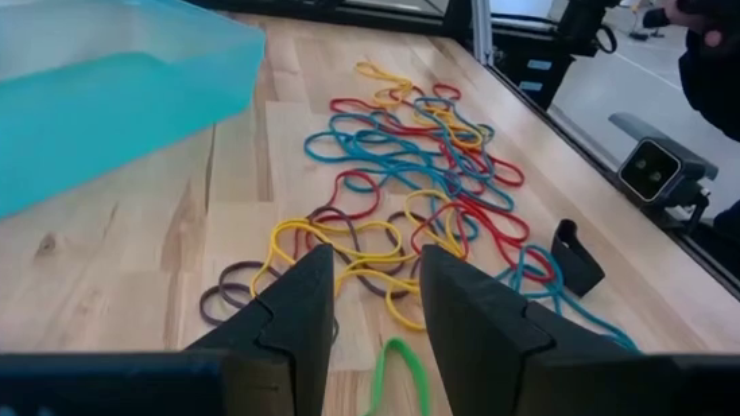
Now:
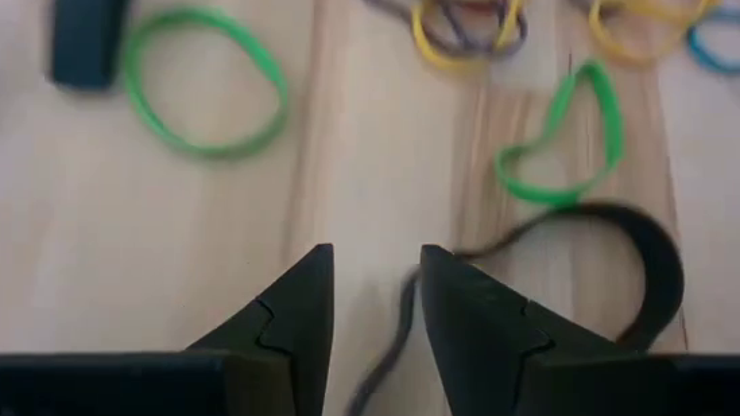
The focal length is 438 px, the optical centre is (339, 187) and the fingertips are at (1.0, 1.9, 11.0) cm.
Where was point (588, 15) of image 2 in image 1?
[385, 300]
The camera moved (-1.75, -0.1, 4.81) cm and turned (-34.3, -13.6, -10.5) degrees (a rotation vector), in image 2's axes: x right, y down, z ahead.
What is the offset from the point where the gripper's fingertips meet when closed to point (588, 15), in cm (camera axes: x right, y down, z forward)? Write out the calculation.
Same point in image 1: (385, 300)
Lens distortion: small
Without the rotation = (385, 300) rotated by (34.3, 13.6, 10.5) degrees = (502, 46)
Shift in x = 502 - 588 = -86 px
Pixels from centre = 502 - 339 = 163 px
Depth = (focal length * move right - pixels from centre * move ahead) / shift = (438 * (-1.75) - 163 * 4.81) / (-86) = (-766.5 - 784.03) / (-86) = -1550.53 / (-86) = 18.0 cm
Right of the camera: about 10.4 cm
Down from the camera: about -7.2 cm
From the fingertips = (right, down, depth) - fingertips = (10.4, -7.2, 18.0) - (1.0, 1.9, 11.0) = (9.4, -9.1, 7.0) cm
Between the fingers? no
